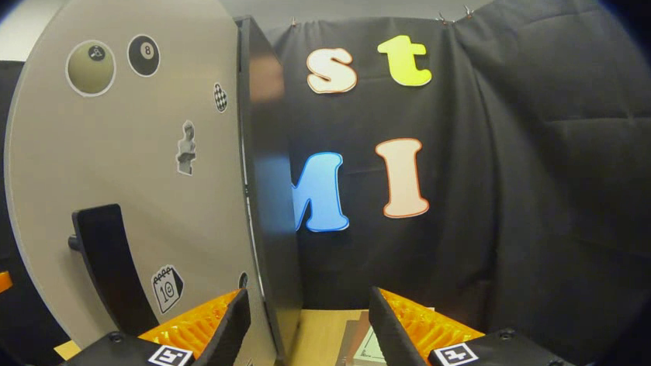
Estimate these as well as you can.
**Question:** Guess how far the spot at pixel column 462, row 212 is from the lens. Roughly is fine.
**Answer:** 80 centimetres

**Question:** Okay, the spot at pixel column 487, row 301 versus the spot at pixel column 347, row 74: which one's closer to the camera?
**Answer:** The spot at pixel column 487, row 301

**Question:** Can you estimate how far the spot at pixel column 341, row 184 is from the spot at pixel column 462, row 212? Roughly is fine.
**Answer:** 46 centimetres

**Question:** What distance separates the spot at pixel column 341, row 184 from the camera? Roughly is fine.
**Answer:** 86 centimetres

**Question:** For this image, is the spot at pixel column 302, row 198 less than 100 centimetres away from the camera? Write 1 for yes and 0 for no.
**Answer:** 1

**Question:** what is distance of the spot at pixel column 394, row 143 to the camera
Roughly is fine.
**Answer:** 85 centimetres

**Question:** distance the spot at pixel column 302, row 198 and the spot at pixel column 422, row 112
Roughly is fine.
**Answer:** 57 centimetres

**Question:** Camera-to-spot at pixel column 422, row 112 range? Roughly is fine.
**Answer:** 84 centimetres

